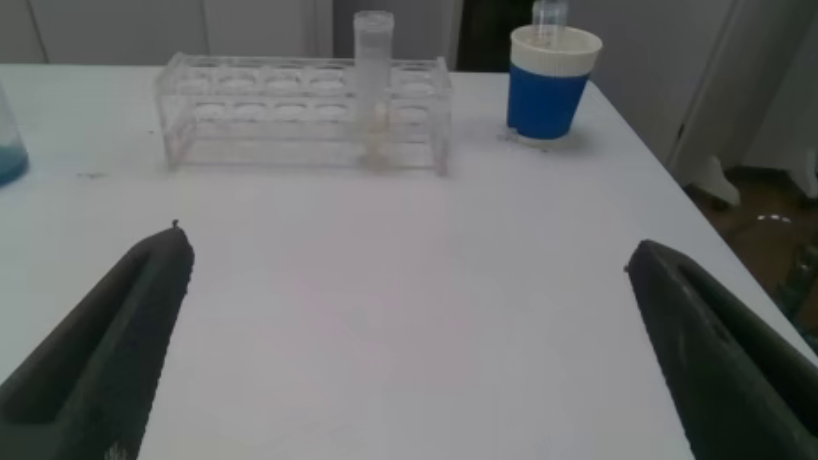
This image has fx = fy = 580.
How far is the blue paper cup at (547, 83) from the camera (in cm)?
50.2
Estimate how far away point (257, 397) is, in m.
0.307
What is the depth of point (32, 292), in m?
0.368
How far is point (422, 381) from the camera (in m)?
0.317
